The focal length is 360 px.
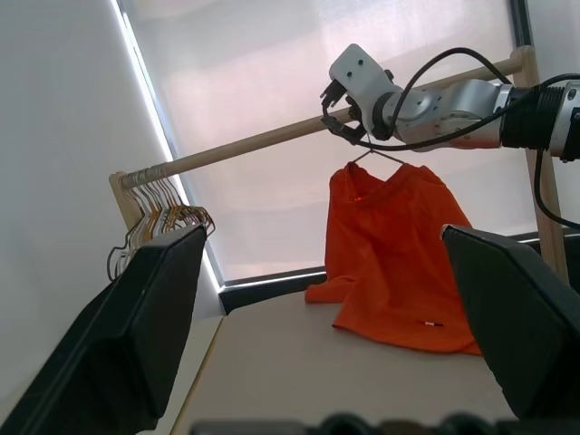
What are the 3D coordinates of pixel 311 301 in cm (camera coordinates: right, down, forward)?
(3.9, 15.1, 64.3)

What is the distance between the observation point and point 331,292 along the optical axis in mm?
617

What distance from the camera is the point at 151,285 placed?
6.9 cm

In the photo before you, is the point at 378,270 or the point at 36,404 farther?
the point at 378,270

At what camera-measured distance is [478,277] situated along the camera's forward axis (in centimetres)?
8.7

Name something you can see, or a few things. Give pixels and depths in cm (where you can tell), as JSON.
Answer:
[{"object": "bright orange fabric shorts", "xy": [391, 254], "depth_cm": 60.5}, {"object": "wooden rail", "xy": [271, 140], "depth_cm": 67.0}, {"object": "blinded window", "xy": [290, 68]}]

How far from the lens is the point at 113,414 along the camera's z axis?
0.208 feet

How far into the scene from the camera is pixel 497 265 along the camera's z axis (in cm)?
7.9

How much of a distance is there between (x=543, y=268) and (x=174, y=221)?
68.6 cm

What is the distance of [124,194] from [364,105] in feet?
1.605

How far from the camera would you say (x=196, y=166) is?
67.3 cm

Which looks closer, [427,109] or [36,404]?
[36,404]

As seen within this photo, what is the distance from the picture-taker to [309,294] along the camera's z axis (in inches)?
25.35

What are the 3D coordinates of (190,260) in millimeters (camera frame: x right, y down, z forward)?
(-25, 11, 92)

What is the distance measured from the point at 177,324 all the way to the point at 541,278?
7.7 cm

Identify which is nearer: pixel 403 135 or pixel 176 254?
pixel 176 254

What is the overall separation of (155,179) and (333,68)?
0.420 meters

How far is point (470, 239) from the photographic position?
9.1 centimetres
